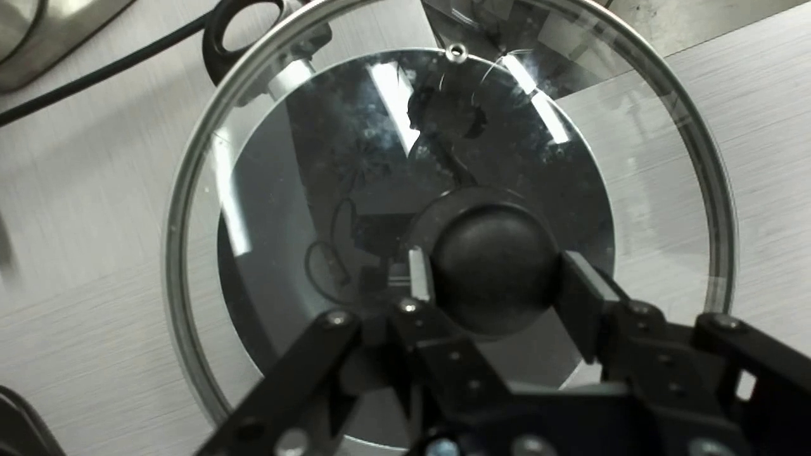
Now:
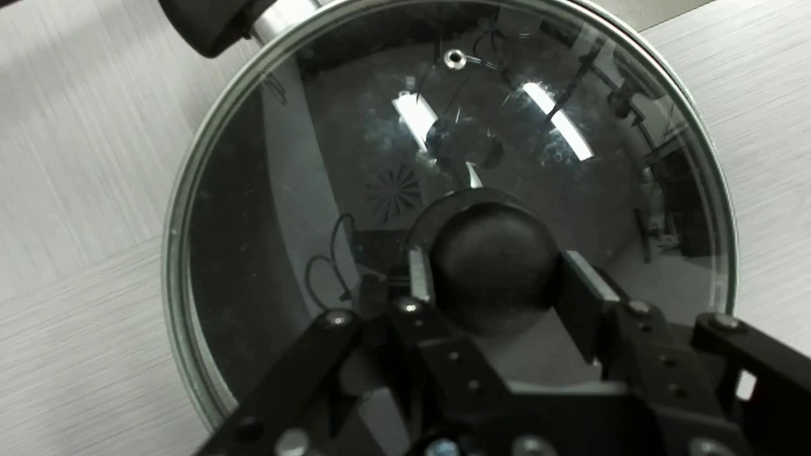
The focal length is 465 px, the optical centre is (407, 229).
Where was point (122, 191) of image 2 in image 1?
hidden
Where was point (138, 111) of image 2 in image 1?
hidden
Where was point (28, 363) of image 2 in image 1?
[121, 320]
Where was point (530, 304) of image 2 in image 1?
moved
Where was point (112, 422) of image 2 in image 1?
[175, 369]
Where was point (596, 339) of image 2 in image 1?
on the gripper
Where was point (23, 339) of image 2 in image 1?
[119, 302]
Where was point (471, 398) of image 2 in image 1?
on the gripper
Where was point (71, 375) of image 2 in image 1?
[149, 332]
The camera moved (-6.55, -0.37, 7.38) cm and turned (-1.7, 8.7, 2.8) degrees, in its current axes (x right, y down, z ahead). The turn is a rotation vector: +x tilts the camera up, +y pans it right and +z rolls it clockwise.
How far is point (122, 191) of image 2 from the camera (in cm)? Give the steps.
Match in image 1: hidden, so can't triangulate
Depth by eye ≈ 30.4 cm
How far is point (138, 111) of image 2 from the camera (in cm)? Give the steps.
Match in image 1: hidden, so can't triangulate
Depth by eye ≈ 30.3 cm
